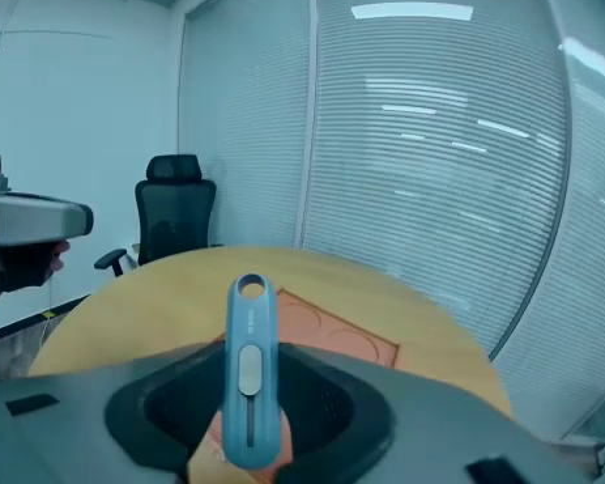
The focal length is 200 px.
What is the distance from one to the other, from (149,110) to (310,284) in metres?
1.75

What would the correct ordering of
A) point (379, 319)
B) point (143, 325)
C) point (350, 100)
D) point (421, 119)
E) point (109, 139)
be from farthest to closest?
point (109, 139)
point (350, 100)
point (421, 119)
point (379, 319)
point (143, 325)

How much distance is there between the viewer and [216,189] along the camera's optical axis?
44.86 inches

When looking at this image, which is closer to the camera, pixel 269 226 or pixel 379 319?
pixel 379 319

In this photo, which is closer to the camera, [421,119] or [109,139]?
[421,119]

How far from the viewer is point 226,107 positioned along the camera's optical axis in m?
1.00

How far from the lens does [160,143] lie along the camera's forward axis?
1.25m

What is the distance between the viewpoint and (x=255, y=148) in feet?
3.27

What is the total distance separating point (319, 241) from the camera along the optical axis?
0.97m

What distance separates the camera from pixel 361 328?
33.4 centimetres

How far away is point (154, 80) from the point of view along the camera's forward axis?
3.418 ft

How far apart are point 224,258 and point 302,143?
0.64 m

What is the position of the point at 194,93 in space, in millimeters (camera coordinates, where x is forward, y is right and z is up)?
(1071, -708, 1072)

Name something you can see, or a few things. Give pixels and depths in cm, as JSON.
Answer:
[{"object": "box", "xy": [344, 328], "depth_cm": 33.2}, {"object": "knife", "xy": [248, 370], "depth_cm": 8.7}]

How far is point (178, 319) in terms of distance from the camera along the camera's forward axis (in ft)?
1.14

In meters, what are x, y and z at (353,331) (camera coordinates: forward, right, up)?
(0.328, 0.092, -0.153)

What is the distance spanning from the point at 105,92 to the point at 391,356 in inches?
80.05

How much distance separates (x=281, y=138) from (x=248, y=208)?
435mm
